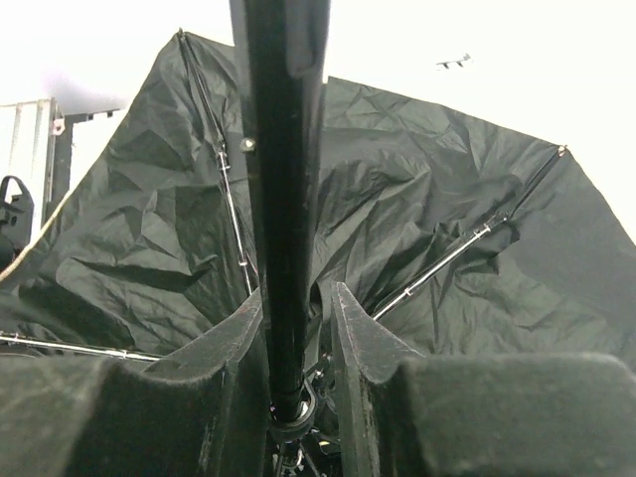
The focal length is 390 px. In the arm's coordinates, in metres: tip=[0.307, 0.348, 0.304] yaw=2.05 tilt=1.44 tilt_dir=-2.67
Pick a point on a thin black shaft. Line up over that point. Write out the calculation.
Thin black shaft: pixel (276, 94)
Going straight down, the gripper lands at: (292, 414)
Gap right in the picture ≈ -0.008 m
Gap up in the picture ≈ -0.017 m (measured in the arm's xy plane; from this camera angle, the point appears above the landing spot)
Picture right, in the arm's axes = (cos(yaw), sin(yaw)) = (cos(2.05), sin(2.05)) = (-0.461, 0.887)
Picture up, in the arm's axes = (-sin(yaw), cos(yaw)) = (-0.887, -0.461)
Move = gap right × picture right + gap up × picture up = -0.008 × (-0.461, 0.887) + (-0.017) × (-0.887, -0.461) = (0.019, 0.001) m
Goal = tip + move = (0.307, 0.348) + (0.019, 0.001) = (0.326, 0.349) m
Length of the move = √(0.019² + 0.001²) = 0.019 m
Lined up before the move (within 0.02 m)? 0.019 < 0.02, so yes
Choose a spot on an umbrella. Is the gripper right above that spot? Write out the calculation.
Umbrella: pixel (424, 243)
Going straight down, the gripper lands at: (292, 414)
Gap right in the picture ≈ 0.134 m
Gap up in the picture ≈ 0.154 m
Picture right, in the arm's axes = (cos(yaw), sin(yaw)) = (cos(2.05), sin(2.05)) = (-0.461, 0.887)
Picture up, in the arm's axes = (-sin(yaw), cos(yaw)) = (-0.887, -0.461)
Move = gap right × picture right + gap up × picture up = 0.134 × (-0.461, 0.887) + 0.154 × (-0.887, -0.461) = (-0.198, 0.048) m
Goal = tip + move = (0.307, 0.348) + (-0.198, 0.048) = (0.109, 0.396) m
Length of the move = √((-0.198)² + 0.048²) = 0.204 m
Lined up (within 0.02 m)? 0.204 ≥ 0.02, so no
